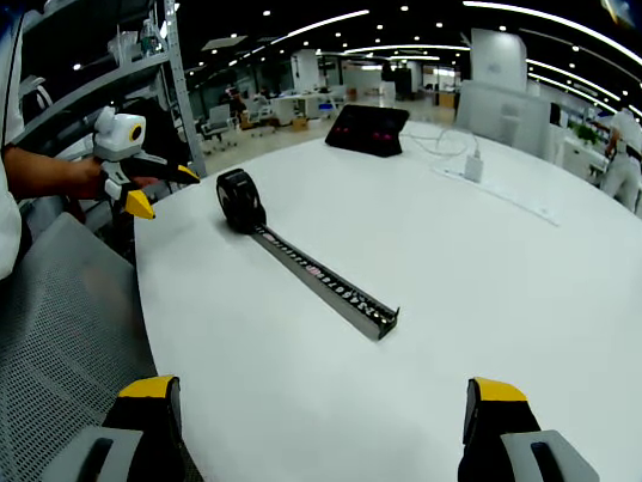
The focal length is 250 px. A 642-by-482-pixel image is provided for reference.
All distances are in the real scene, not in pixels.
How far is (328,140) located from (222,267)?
54.3 cm

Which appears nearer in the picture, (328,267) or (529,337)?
(529,337)

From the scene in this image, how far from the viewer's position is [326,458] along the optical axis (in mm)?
119

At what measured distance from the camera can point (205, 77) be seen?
441.8cm

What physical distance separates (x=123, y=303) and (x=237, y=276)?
185mm

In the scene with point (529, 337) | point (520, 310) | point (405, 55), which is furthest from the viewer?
point (405, 55)

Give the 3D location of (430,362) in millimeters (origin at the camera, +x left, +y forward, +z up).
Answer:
(-85, 165, -93)

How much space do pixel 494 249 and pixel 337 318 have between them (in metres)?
0.211

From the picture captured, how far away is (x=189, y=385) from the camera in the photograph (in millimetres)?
169

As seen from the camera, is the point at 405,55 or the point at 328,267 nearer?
the point at 328,267

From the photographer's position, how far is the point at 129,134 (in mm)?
258

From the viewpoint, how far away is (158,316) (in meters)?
0.246

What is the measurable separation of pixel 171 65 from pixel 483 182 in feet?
3.757

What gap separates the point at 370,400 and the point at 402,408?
0.024 meters

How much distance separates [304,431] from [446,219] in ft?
1.020

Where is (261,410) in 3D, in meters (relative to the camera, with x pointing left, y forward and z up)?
(0.044, 0.151, -0.123)

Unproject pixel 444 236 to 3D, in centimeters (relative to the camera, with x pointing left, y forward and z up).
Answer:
(-15.5, 29.4, 0.7)

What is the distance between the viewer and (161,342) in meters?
0.213

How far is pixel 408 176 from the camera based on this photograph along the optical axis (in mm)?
463

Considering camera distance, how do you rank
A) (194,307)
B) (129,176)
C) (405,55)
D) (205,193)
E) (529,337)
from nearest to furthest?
(529,337), (194,307), (129,176), (205,193), (405,55)

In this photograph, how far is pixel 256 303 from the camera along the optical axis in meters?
0.247

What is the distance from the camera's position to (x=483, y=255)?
10.00 inches

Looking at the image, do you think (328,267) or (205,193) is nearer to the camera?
(328,267)
